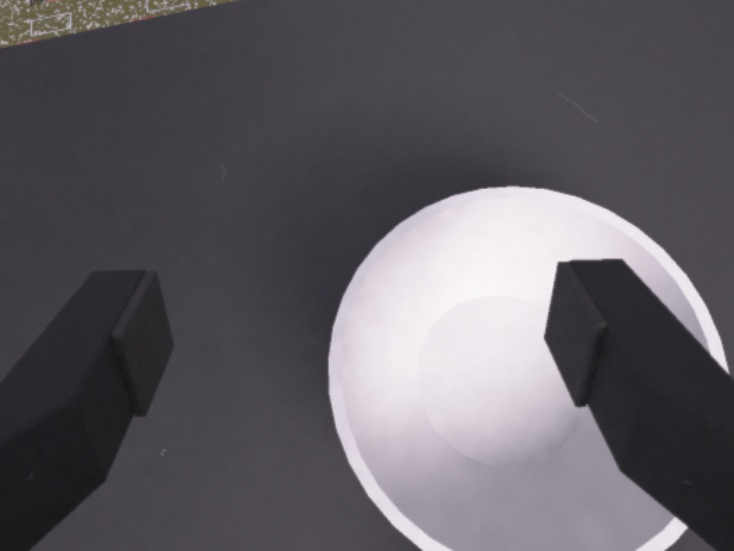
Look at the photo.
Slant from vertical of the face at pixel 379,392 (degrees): 37°
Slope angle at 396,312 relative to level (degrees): 51°
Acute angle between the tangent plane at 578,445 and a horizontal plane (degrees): 36°
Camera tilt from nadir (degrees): 15°
